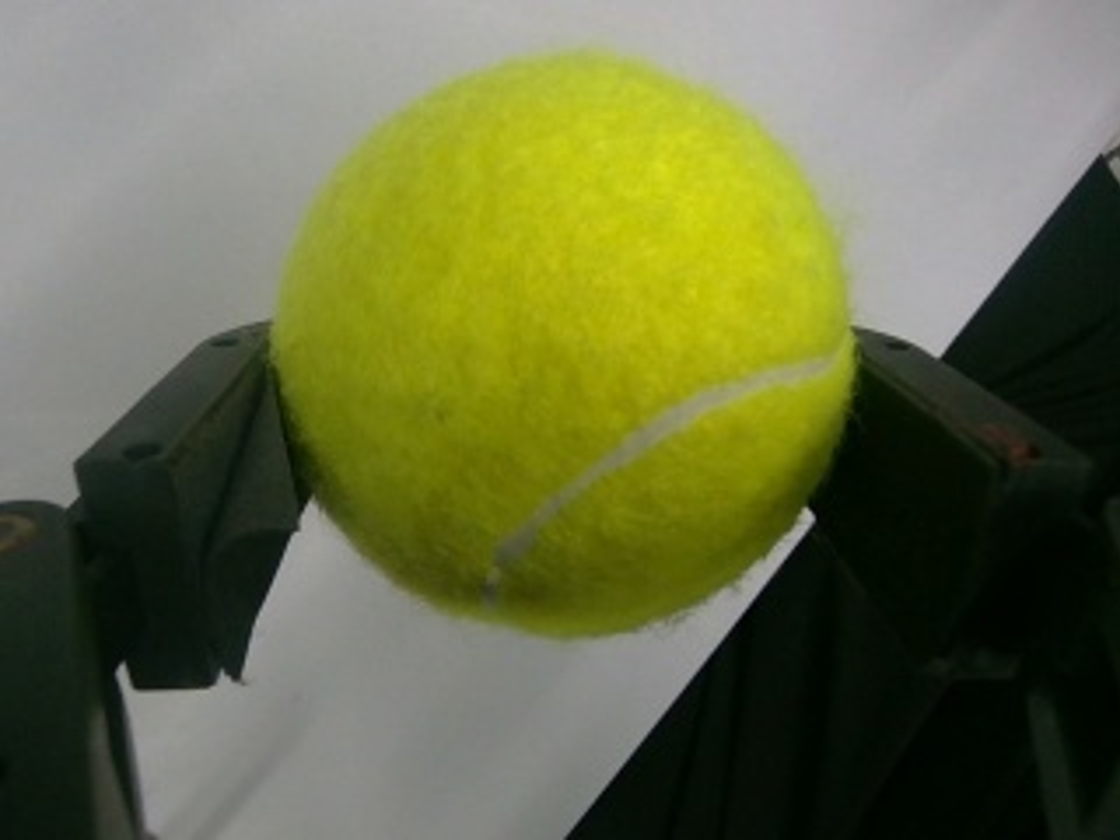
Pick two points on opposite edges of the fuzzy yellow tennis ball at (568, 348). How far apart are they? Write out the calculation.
Real size ≈ 5.3 cm
Endpoints: (478, 76), (658, 617)
Size in pixels = √((658 - 478)² + (617 - 76)²) = 570 px
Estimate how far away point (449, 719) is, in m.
0.217
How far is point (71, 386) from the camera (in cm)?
17.9
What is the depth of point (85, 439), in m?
0.181
